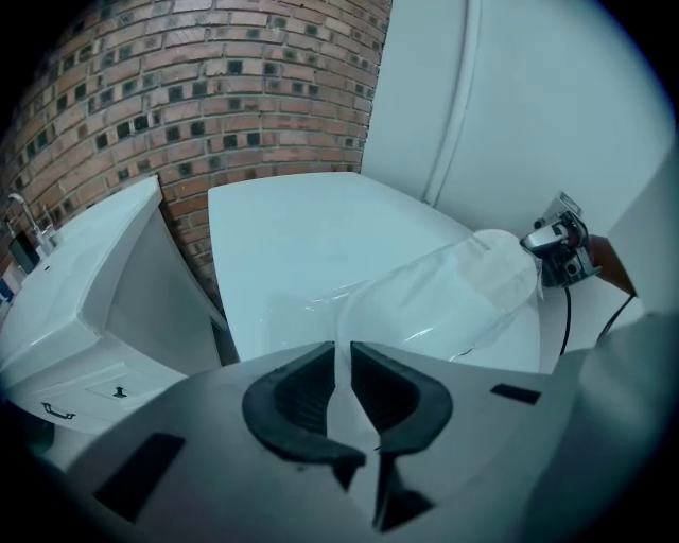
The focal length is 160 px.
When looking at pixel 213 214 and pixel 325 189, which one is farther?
pixel 325 189

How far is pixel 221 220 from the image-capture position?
26.0cm

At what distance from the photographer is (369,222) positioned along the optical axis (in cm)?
31.9

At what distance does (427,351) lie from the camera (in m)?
0.140

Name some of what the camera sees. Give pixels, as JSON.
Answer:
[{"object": "bag", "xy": [447, 293]}, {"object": "film", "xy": [343, 371]}]

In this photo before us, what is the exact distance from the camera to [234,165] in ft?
1.410

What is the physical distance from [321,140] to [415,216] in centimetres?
49.0

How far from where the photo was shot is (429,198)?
0.527 meters

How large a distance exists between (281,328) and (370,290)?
0.340ft

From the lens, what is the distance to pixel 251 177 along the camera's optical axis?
19.35 inches

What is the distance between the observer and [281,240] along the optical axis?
23.7cm

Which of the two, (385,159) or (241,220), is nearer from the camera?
(241,220)

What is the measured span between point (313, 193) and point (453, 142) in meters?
0.489

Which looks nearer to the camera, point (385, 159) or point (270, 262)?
point (270, 262)

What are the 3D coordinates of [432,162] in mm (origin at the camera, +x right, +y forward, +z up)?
(329, 466, 372)

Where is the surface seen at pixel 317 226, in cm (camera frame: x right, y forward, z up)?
(-3.9, 28.0, 7.3)

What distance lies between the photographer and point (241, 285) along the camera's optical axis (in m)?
0.164

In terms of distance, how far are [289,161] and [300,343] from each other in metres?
0.638
